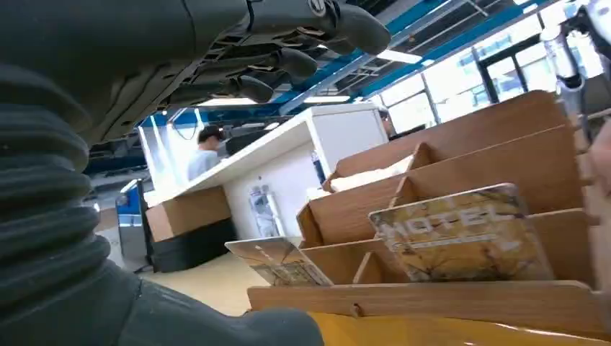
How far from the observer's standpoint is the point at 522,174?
191 millimetres

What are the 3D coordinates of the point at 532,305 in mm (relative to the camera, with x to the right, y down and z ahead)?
(79, 46, 111)

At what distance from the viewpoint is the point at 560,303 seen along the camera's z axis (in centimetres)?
10.5

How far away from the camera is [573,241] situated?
125mm

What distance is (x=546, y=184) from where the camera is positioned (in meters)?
0.185

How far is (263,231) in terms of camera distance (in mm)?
965

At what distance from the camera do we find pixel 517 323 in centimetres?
11.5

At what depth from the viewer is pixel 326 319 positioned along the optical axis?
6.95 inches

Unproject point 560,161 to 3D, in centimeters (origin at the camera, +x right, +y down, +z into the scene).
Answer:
(14.3, -1.0, 17.8)

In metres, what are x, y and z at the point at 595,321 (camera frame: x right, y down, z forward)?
(0.091, 0.046, 0.099)

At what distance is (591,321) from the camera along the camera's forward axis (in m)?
0.100

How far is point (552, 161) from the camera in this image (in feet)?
0.592

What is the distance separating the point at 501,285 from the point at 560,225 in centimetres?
3.9
